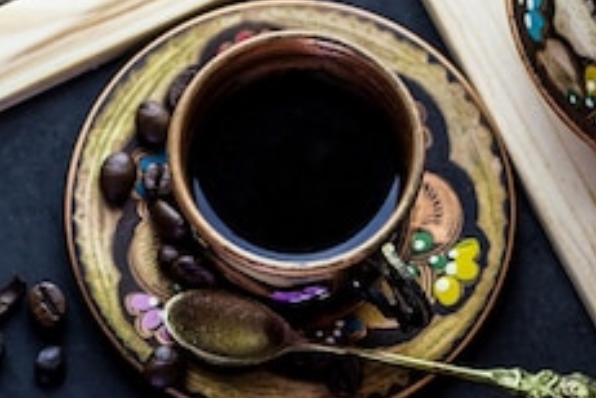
What does the ceramic coffee cup at x=303, y=171 measure across?
(A) 0.063m
(B) 0.114m
Answer:
(A)
Let me check the distance from the ceramic coffee cup at x=303, y=171 to the spoon handle at x=512, y=381.
(A) 0.141m
(B) 0.476m
(C) 0.077m
(D) 0.259m
Answer:
(C)
How far off is the ornate metal spoon from whoever took this picture?
(A) 0.127m
(B) 0.756m
(C) 0.231m
(D) 0.417m
Answer:
(B)
I'd like the distance from the camera to the spoon handle at x=512, y=381.
(A) 0.763m
(B) 0.489m
(C) 0.314m
(D) 0.201m
Answer:
(A)
